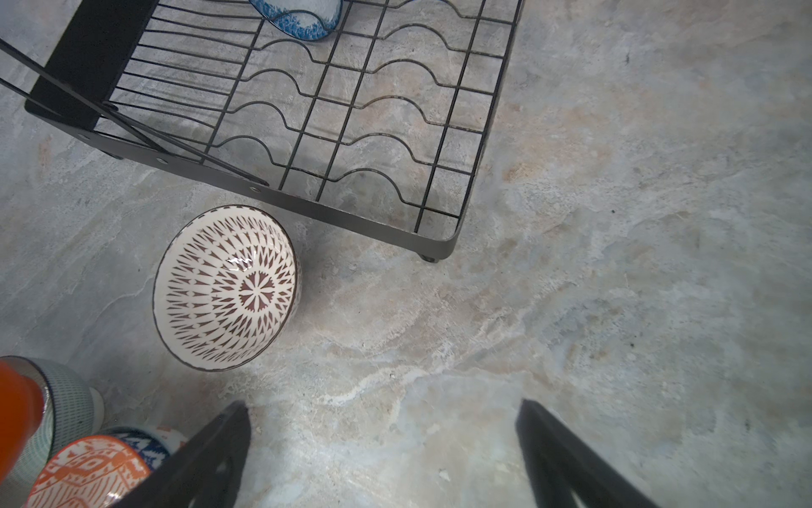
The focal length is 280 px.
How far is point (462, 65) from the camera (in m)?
0.27
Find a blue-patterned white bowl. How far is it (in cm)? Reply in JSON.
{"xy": [303, 25], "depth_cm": 29.4}
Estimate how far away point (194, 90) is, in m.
0.32
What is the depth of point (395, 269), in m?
0.25
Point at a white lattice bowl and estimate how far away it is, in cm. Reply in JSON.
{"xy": [226, 279], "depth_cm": 25.3}
